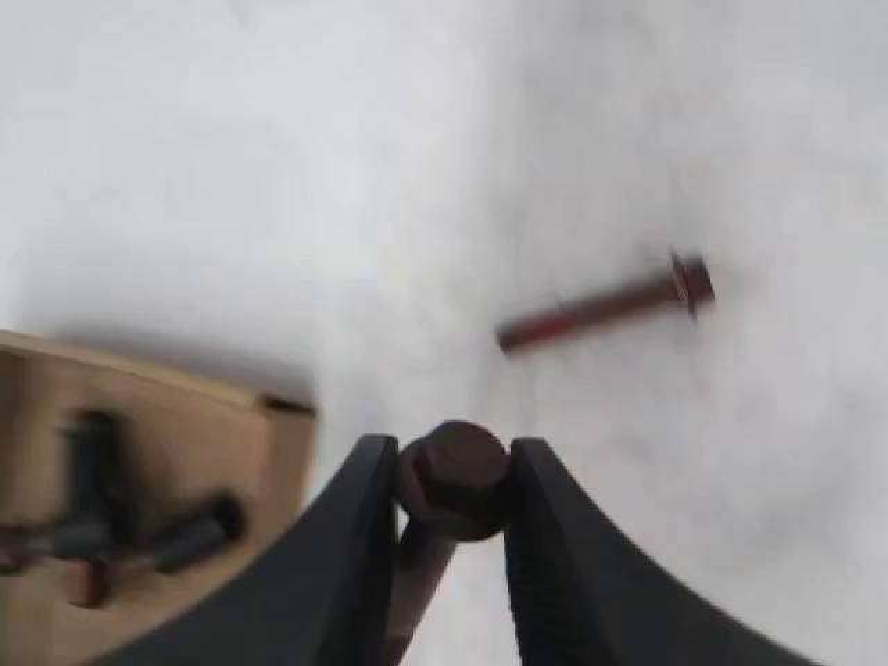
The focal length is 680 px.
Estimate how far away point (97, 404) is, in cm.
30.7
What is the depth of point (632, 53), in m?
0.251
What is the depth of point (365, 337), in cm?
27.5
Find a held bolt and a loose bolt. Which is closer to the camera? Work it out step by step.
Held bolt: pixel (451, 479), depth ≈ 10.8 cm
Loose bolt: pixel (611, 304), depth ≈ 23.8 cm
Depths: 10.8 < 23.8
Answer: held bolt
